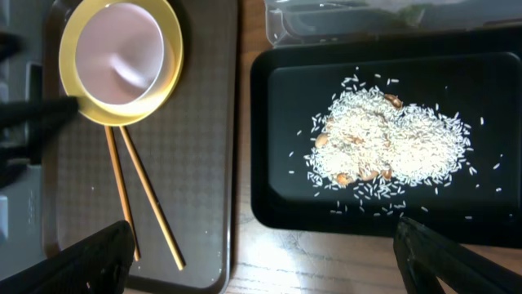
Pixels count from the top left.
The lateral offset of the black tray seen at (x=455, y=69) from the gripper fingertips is 19.5 cm to the right.
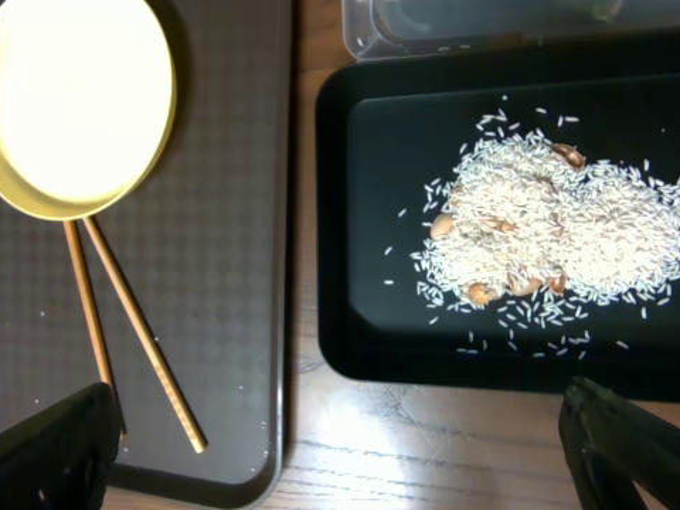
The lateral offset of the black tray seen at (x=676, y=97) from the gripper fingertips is 19.4 cm to the right.
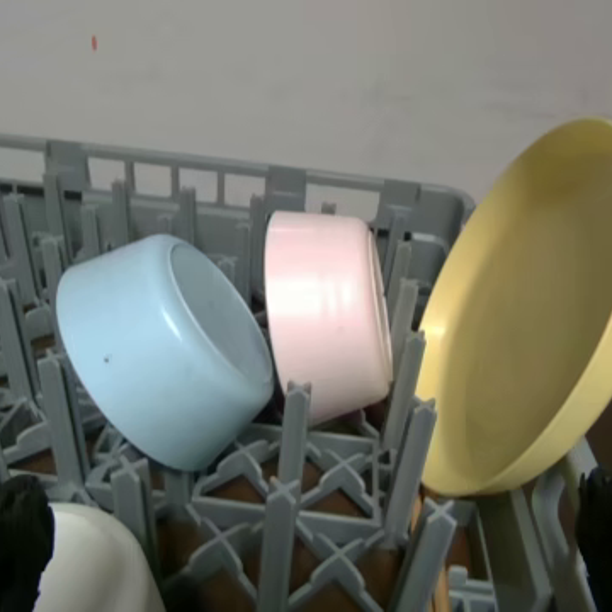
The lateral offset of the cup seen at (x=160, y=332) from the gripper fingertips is 5.9 cm to the left.
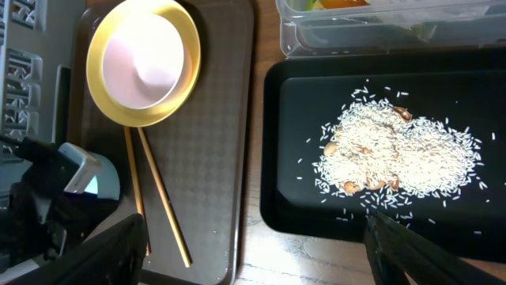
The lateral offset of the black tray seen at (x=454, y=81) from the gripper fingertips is 20.8 cm to the right.
